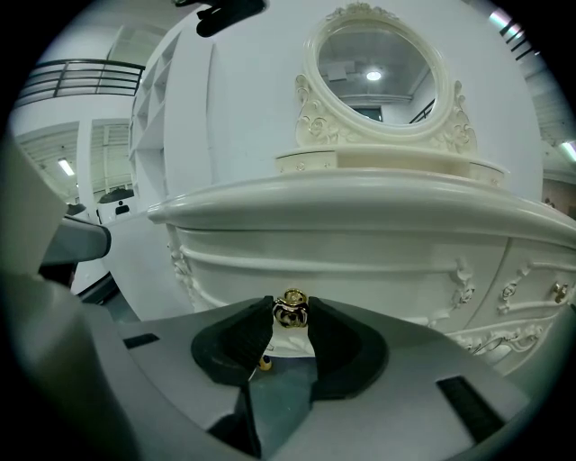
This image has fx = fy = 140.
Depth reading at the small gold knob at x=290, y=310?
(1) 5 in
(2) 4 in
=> (2)
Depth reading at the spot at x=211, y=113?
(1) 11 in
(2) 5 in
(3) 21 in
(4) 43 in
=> (3)
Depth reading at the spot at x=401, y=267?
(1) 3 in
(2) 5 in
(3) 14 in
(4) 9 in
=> (1)
